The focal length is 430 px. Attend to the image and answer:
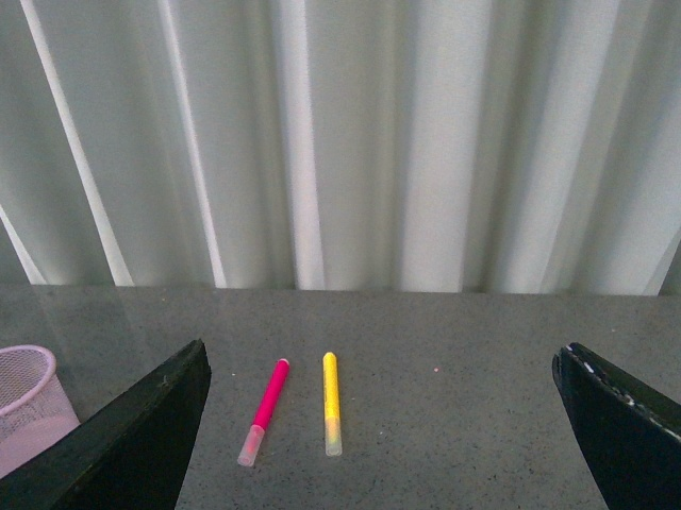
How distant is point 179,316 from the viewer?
604 millimetres

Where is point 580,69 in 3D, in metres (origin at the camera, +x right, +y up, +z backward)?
(0.271, 0.216, -0.475)

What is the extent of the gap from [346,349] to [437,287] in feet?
0.637

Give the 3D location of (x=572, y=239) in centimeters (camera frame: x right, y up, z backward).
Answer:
(34.5, 3.1, -62.7)

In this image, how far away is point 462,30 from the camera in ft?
1.517

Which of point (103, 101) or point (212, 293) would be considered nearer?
point (103, 101)

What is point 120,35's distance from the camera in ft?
1.698

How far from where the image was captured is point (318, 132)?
52.2cm

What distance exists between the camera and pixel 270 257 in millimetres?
687

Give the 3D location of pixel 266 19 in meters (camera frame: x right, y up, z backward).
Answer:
(-0.091, 0.295, -0.515)

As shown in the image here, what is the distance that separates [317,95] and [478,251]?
1.122ft

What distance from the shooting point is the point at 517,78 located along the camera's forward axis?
20.92 inches

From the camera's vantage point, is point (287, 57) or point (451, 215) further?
point (451, 215)

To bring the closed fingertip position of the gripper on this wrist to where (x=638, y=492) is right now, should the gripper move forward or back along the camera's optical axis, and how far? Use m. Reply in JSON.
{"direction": "back", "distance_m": 0.026}

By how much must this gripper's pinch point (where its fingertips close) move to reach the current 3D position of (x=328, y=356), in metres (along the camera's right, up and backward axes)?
(-0.023, -0.093, -0.407)

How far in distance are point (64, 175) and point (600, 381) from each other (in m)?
0.736

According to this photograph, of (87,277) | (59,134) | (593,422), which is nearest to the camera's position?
(593,422)

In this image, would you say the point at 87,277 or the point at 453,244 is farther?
the point at 87,277

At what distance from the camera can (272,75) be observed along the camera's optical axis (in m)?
0.547

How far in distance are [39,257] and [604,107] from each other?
832mm

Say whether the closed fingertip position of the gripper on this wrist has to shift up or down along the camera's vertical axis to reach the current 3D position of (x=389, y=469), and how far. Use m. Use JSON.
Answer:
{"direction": "down", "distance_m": 0.170}

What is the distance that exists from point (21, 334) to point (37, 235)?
157mm

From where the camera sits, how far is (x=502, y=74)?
52.4 centimetres

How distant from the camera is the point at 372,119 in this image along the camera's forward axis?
0.555m

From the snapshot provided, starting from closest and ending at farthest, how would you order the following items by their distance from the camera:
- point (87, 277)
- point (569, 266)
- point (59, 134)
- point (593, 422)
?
point (593, 422), point (59, 134), point (569, 266), point (87, 277)

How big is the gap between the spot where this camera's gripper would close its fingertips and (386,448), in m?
0.347

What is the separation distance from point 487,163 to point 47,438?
589 mm
